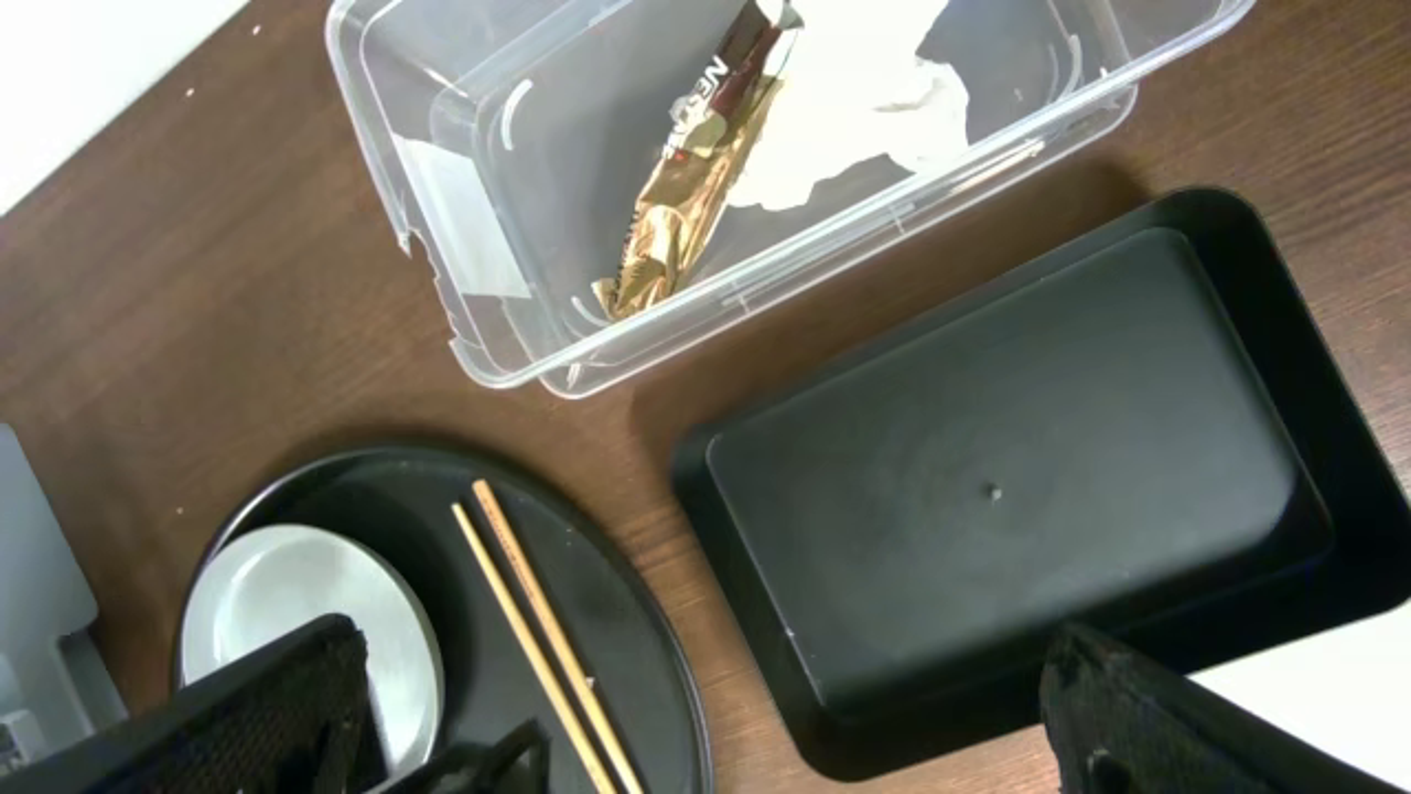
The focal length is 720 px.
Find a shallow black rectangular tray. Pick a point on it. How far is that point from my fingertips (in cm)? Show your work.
Where the fingertips would meet: at (697, 657), depth ≈ 9.5 cm
Shallow black rectangular tray: at (1085, 455), depth ≈ 33.4 cm
Forward = object depth - fingertip depth = 33.4 - 9.5 = 23.9 cm
Right of the fingertips ≈ 18.2 cm
Down from the fingertips ≈ -0.6 cm
Total distance = sqrt(forward^2 + right^2 + down^2) = sqrt(23.9^2 + 18.2^2 + (-0.6)^2) = 30.0 cm
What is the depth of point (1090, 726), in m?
0.083
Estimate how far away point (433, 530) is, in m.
0.423
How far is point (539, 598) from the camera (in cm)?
40.6
